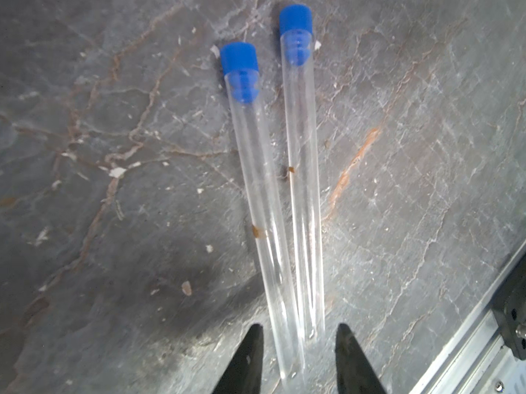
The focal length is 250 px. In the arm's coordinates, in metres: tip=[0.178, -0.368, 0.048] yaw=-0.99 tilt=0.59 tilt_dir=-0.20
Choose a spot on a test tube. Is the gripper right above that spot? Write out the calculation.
Test tube: at (294, 16)
Where the gripper would land: (267, 300)
Error right in the image ~ 0.012 m
Error up in the image ~ 0.130 m
Image right, in the arm's axes = (cos(yaw), sin(yaw)) = (cos(-0.99), sin(-0.99)) = (0.549, -0.836)
Image up, in the arm's axes = (-sin(yaw), cos(yaw)) = (0.836, 0.549)
Move = error right * image right + error up * image up = 0.012 * (0.549, -0.836) + 0.130 * (0.836, 0.549) = (0.115, 0.061) m
Target = tip + move = (0.178, -0.368) + (0.115, 0.061) = (0.293, -0.307) m
Length of the move = sqrt(0.115**2 + 0.061**2) = 0.130 m
Lined up (within 0.02 m)? 0.130 >= 0.02, so no
